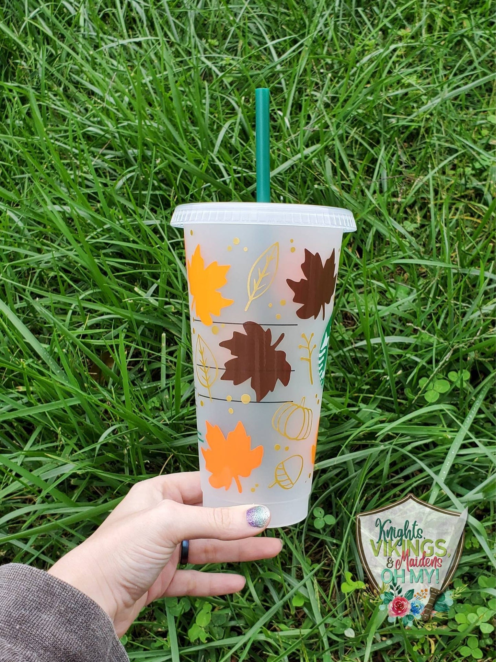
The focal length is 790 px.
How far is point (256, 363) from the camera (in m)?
0.437
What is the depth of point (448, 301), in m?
0.562
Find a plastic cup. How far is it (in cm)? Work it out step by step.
Location: (261, 345)
Endpoints: (261, 202), (271, 525)
Apparent span = √((271 - 261)² + (525 - 202)²) = 323 px
Real span ≈ 18.1 cm
Depth = focal length · real span / apparent span = 790 · 18.1 / 323 = 44.3 cm
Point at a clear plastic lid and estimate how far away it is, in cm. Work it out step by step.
Location: (263, 214)
Endpoints: (173, 213), (354, 218)
Apparent span = √((354 - 173)² + (218 - 213)²) = 181 px
Real span ≈ 9.7 cm
Depth = focal length · real span / apparent span = 790 · 9.7 / 181 = 42.3 cm
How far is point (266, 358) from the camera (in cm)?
43.7
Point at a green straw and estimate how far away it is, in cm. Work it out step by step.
Location: (263, 143)
Endpoints: (262, 87), (264, 201)
Apparent span = √((264 - 262)² + (201 - 87)²) = 114 px
Real span ≈ 6.5 cm
Depth = focal length · real span / apparent span = 790 · 6.5 / 114 = 45.0 cm
